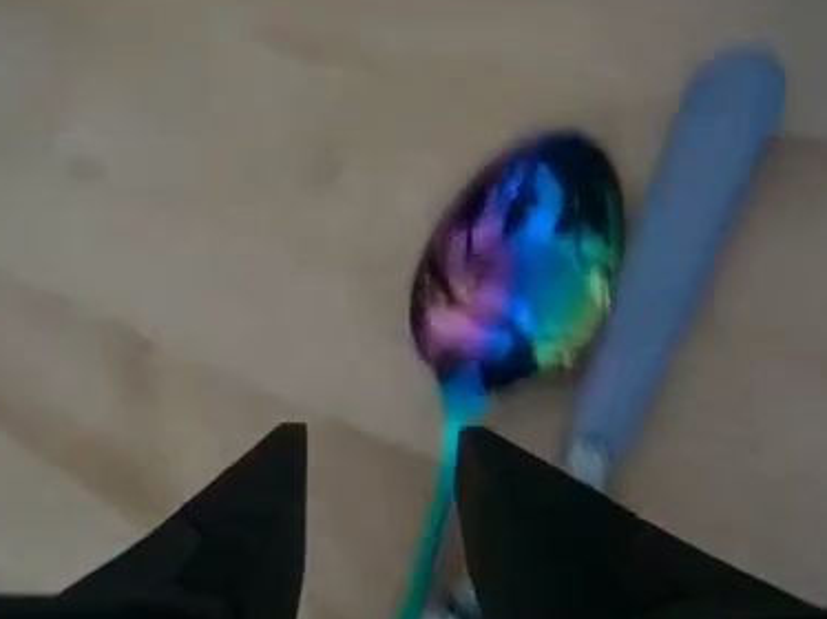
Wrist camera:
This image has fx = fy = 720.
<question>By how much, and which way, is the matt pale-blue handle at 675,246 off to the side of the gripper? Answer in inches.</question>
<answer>Right: 2.3in.</answer>
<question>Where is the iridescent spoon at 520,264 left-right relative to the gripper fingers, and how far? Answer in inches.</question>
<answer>Right: 1.2in.</answer>
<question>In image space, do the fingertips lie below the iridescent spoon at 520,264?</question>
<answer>Yes.</answer>
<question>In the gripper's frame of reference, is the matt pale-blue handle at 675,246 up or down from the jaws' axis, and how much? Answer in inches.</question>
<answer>Up: 1.0in.</answer>
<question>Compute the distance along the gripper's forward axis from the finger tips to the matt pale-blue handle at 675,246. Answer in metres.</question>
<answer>0.045m.</answer>
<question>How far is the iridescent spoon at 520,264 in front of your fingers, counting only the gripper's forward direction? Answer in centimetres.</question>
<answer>5.6cm.</answer>
